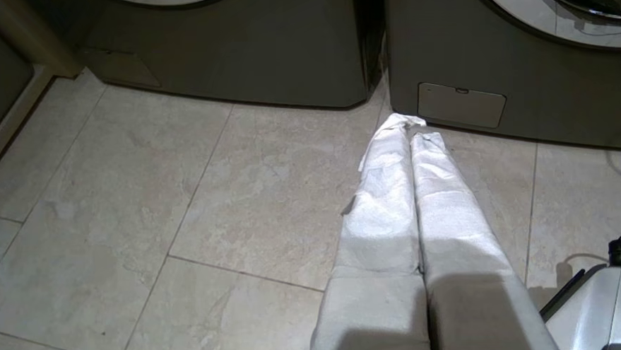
Question: How much more depth does the spot at pixel (x=99, y=95) have than the floor tiles at (x=161, y=225)? Give it in centimetres. Format: JSON
Answer: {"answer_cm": 27.4}

Question: In terms of depth, which comes first from the camera: the spot at pixel (x=202, y=206) or the spot at pixel (x=209, y=8)? Format: JSON
Answer: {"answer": "spot at pixel (x=209, y=8)"}

Question: Is the spot at pixel (x=12, y=217) further back in the scene than the spot at pixel (x=606, y=277)? Format: JSON
Answer: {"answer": true}

Question: Which of these two is further from the camera: the spot at pixel (x=547, y=181), the spot at pixel (x=30, y=131)? Format: JSON
Answer: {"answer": "spot at pixel (x=30, y=131)"}

